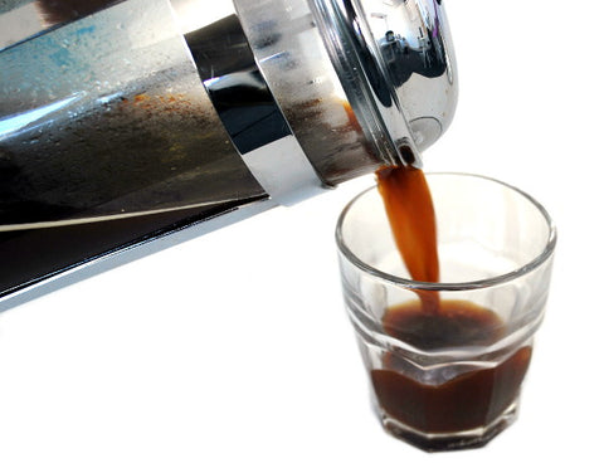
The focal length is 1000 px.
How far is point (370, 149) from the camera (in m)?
0.330
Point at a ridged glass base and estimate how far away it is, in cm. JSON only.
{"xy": [448, 437], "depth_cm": 40.2}
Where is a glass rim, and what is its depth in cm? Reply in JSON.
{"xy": [452, 286], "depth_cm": 34.3}
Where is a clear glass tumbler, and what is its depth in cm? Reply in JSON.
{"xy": [469, 320], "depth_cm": 37.6}
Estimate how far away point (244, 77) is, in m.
0.311
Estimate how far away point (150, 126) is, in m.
0.322
